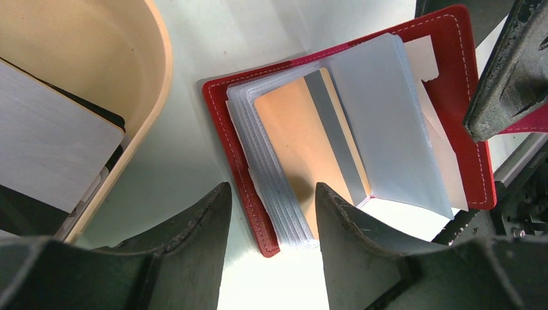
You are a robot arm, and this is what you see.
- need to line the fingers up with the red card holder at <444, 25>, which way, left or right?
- right
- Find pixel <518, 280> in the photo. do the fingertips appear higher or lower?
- higher
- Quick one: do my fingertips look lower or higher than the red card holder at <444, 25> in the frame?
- lower
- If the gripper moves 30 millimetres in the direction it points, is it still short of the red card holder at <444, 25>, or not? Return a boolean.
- true
